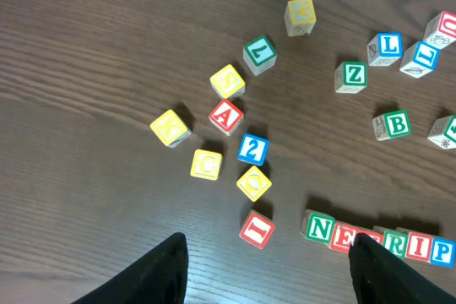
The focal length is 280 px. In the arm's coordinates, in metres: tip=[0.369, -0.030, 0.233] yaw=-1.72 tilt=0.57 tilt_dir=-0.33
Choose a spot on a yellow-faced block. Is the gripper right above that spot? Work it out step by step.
Yellow-faced block: pixel (254, 184)
Spot straight below the gripper: (242, 200)
Offset right in the image ≈ 0.011 m
Offset up in the image ≈ 0.020 m
Image right, in the arm's axes = (cos(yaw), sin(yaw)) = (cos(-1.72), sin(-1.72)) = (-0.149, -0.989)
Image up, in the arm's axes = (-sin(yaw), cos(yaw)) = (0.989, -0.149)
Move = offset right × image right + offset up × image up = 0.011 × (-0.149, -0.989) + 0.020 × (0.989, -0.149) = (0.018, -0.014) m
Target = tip + move = (0.369, -0.030) + (0.018, -0.014) = (0.387, -0.044) m
Length of the move = √(0.018² + (-0.014)²) = 0.023 m
Lined up (within 0.02 m)? 0.023 ≥ 0.02, so no
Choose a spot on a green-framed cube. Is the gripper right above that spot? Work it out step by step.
Green-framed cube: pixel (258, 51)
Spot straight below the gripper: (242, 200)
Offset right in the image ≈ 0.014 m
Offset up in the image ≈ 0.174 m
Image right, in the arm's axes = (cos(yaw), sin(yaw)) = (cos(-1.72), sin(-1.72)) = (-0.149, -0.989)
Image up, in the arm's axes = (-sin(yaw), cos(yaw)) = (0.989, -0.149)
Move = offset right × image right + offset up × image up = 0.014 × (-0.149, -0.989) + 0.174 × (0.989, -0.149) = (0.170, -0.040) m
Target = tip + move = (0.369, -0.030) + (0.170, -0.040) = (0.539, -0.070) m
Length of the move = √(0.170² + (-0.040)²) = 0.175 m
Lined up (within 0.02 m)? 0.175 ≥ 0.02, so no
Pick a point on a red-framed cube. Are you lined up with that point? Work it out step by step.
Red-framed cube: pixel (226, 116)
Spot straight below the gripper: (242, 200)
Offset right in the image ≈ -0.021 m
Offset up in the image ≈ 0.095 m
Image right, in the arm's axes = (cos(yaw), sin(yaw)) = (cos(-1.72), sin(-1.72)) = (-0.149, -0.989)
Image up, in the arm's axes = (-sin(yaw), cos(yaw)) = (0.989, -0.149)
Move = offset right × image right + offset up × image up = -0.021 × (-0.149, -0.989) + 0.095 × (0.989, -0.149) = (0.097, 0.007) m
Target = tip + move = (0.369, -0.030) + (0.097, 0.007) = (0.466, -0.023) m
Length of the move = √(0.097² + 0.007²) = 0.097 m
Lined up (within 0.02 m)? 0.097 ≥ 0.02, so no
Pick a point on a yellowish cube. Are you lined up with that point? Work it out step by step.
Yellowish cube: pixel (170, 129)
Spot straight below the gripper: (242, 200)
Offset right in the image ≈ -0.083 m
Offset up in the image ≈ 0.080 m
Image right, in the arm's axes = (cos(yaw), sin(yaw)) = (cos(-1.72), sin(-1.72)) = (-0.149, -0.989)
Image up, in the arm's axes = (-sin(yaw), cos(yaw)) = (0.989, -0.149)
Move = offset right × image right + offset up × image up = -0.083 × (-0.149, -0.989) + 0.080 × (0.989, -0.149) = (0.091, 0.070) m
Target = tip + move = (0.369, -0.030) + (0.091, 0.070) = (0.460, 0.040) m
Length of the move = √(0.091² + 0.070²) = 0.115 m
Lined up (within 0.02 m)? 0.115 ≥ 0.02, so no
